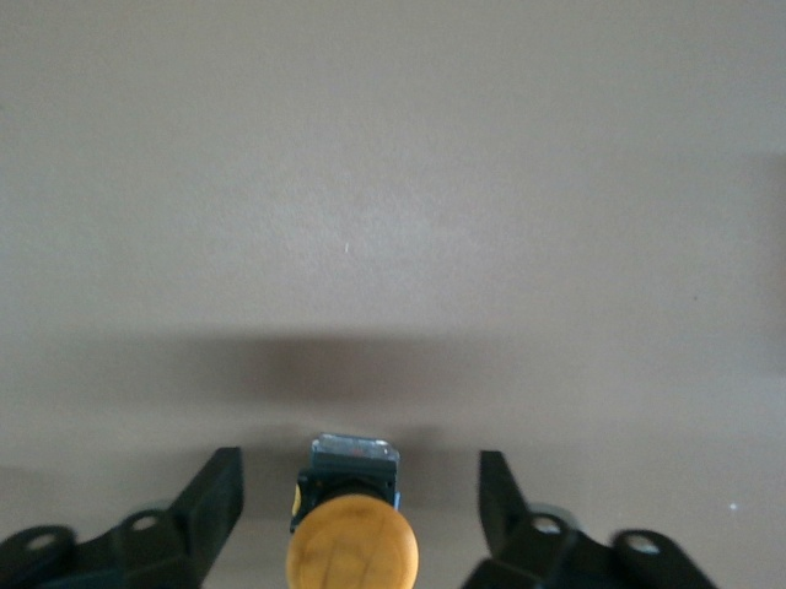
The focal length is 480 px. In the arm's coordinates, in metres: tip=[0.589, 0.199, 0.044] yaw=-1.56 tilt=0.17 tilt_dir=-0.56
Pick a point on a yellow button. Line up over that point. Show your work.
Yellow button: at (353, 547)
Spot straight below the gripper: (362, 450)
Gap right in the image ≈ -0.004 m
Gap up in the image ≈ -0.015 m
Image right, in the arm's axes = (cos(yaw), sin(yaw)) = (cos(-1.56), sin(-1.56)) = (0.011, -1.000)
Image up, in the arm's axes = (-sin(yaw), cos(yaw)) = (1.000, 0.011)
Move = gap right · image right + gap up · image up = -0.004 · (0.011, -1.000) + (-0.015) · (1.000, 0.011) = (-0.015, 0.004) m
New position = tip + move = (0.589, 0.199) + (-0.015, 0.004) = (0.574, 0.203) m
Distance to move = √((-0.015)² + 0.004²) = 0.016 m
Lined up to begin with (within 0.02 m)? 0.016 < 0.02, so yes
